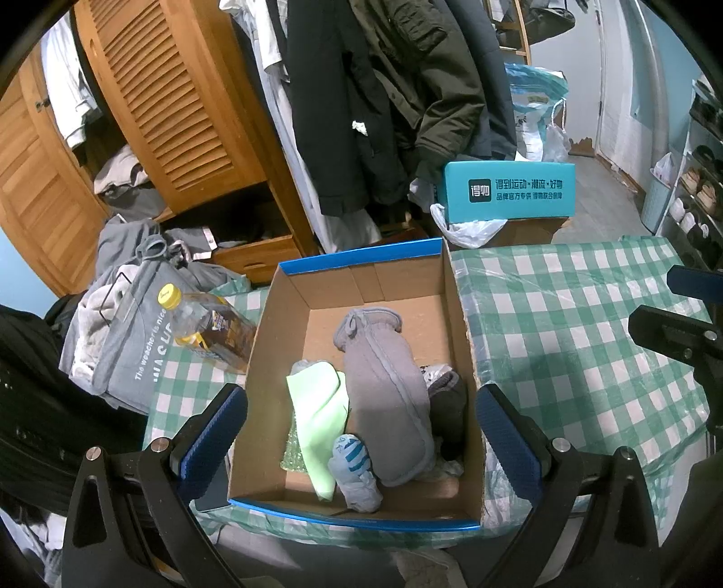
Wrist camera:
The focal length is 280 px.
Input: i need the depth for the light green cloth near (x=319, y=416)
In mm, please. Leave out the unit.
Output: 319
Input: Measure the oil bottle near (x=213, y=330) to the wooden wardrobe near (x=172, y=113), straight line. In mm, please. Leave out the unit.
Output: 627
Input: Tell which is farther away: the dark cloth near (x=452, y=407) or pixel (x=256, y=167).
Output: pixel (x=256, y=167)
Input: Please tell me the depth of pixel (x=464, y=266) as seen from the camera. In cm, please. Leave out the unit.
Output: 40.8
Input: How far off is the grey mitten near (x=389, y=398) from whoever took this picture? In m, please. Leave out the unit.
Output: 0.262
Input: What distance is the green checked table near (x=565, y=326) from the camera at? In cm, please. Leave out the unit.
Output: 33.0
